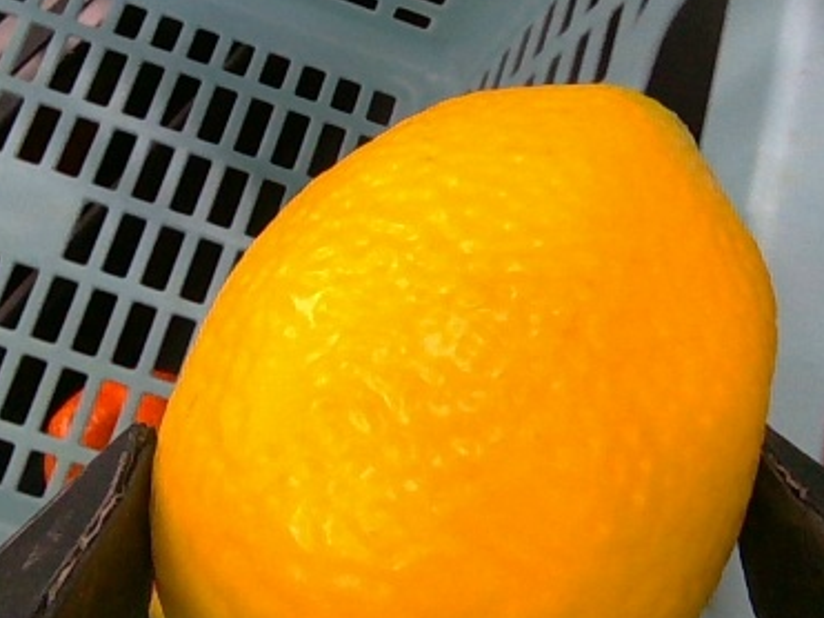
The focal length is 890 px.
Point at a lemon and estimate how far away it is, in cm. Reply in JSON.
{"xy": [463, 432], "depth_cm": 7.4}
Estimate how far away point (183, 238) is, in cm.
30.4
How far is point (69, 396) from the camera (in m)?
0.296
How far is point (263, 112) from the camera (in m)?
0.321
